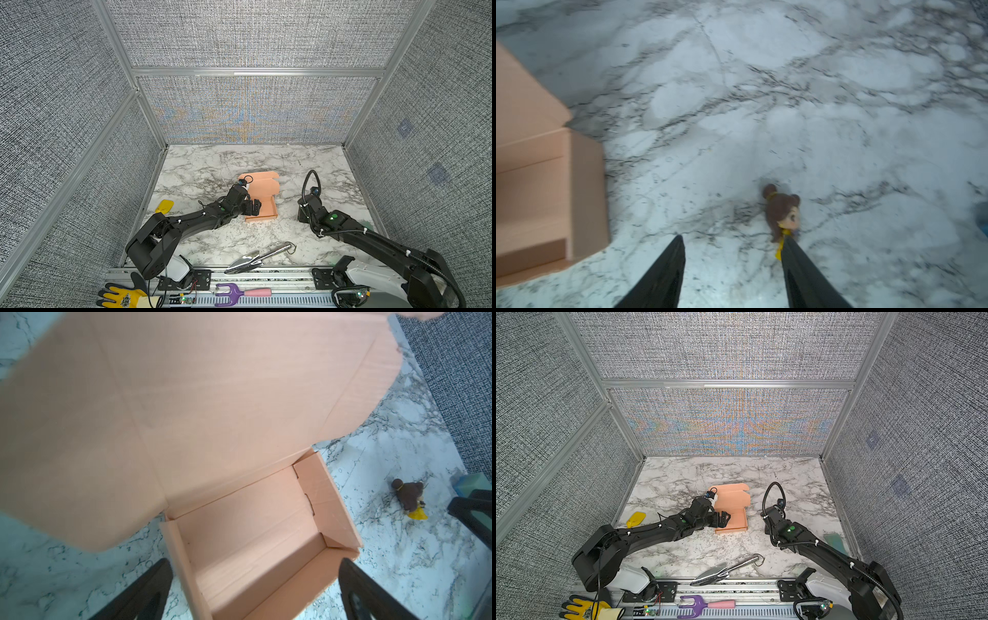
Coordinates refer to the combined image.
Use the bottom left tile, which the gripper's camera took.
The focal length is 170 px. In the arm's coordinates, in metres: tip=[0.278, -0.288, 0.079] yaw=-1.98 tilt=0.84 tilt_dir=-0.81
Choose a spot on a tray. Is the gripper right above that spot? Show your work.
Tray: at (253, 538)
Where the gripper would land: (221, 549)
Error right in the image ~ 0.031 m
Error up in the image ~ 0.008 m
Image right, in the arm's axes = (cos(yaw), sin(yaw)) = (cos(-1.98), sin(-1.98)) = (-0.398, -0.917)
Image up, in the arm's axes = (-sin(yaw), cos(yaw)) = (0.917, -0.398)
Move = error right * image right + error up * image up = 0.031 * (-0.398, -0.917) + 0.008 * (0.917, -0.398) = (-0.005, -0.032) m
Target = tip + move = (0.278, -0.288) + (-0.005, -0.032) = (0.273, -0.320) m
Distance to move = sqrt((-0.005)**2 + (-0.032)**2) = 0.032 m
Lined up (within 0.02 m)? 0.032 >= 0.02, so no
